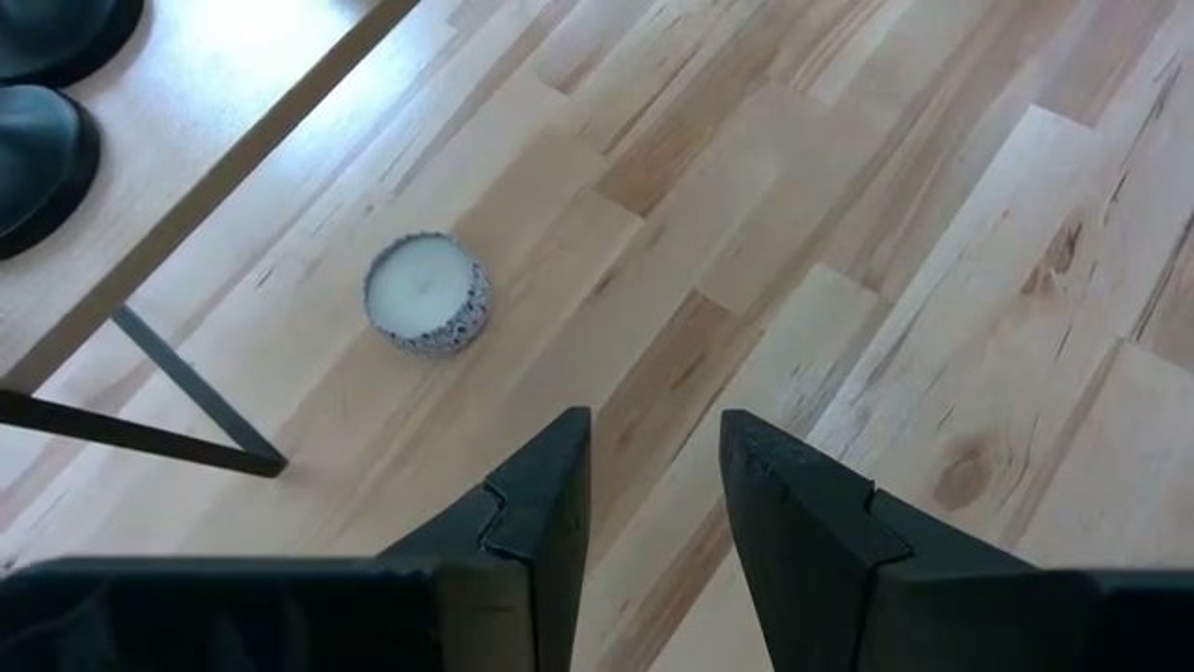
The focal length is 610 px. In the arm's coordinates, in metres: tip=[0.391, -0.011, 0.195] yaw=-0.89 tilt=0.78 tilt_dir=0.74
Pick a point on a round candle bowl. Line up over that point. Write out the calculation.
Round candle bowl: at (424, 279)
Spot straight below the gripper: (651, 550)
Error right in the picture ≈ -0.110 m
Error up in the picture ≈ 0.128 m
Picture right, in the arm's axes = (cos(yaw), sin(yaw)) = (cos(-0.89), sin(-0.89)) = (0.629, -0.777)
Picture up, in the arm's axes = (-sin(yaw), cos(yaw)) = (0.777, 0.629)
Move = error right × picture right + error up × picture up = -0.110 × (0.629, -0.777) + 0.128 × (0.777, 0.629) = (0.030, 0.166) m
Goal = tip + move = (0.391, -0.011) + (0.030, 0.166) = (0.421, 0.155) m
Distance to move = √(0.030² + 0.166²) = 0.169 m
Lined up before the move (within 0.02 m)? 0.169 ≥ 0.02, so no
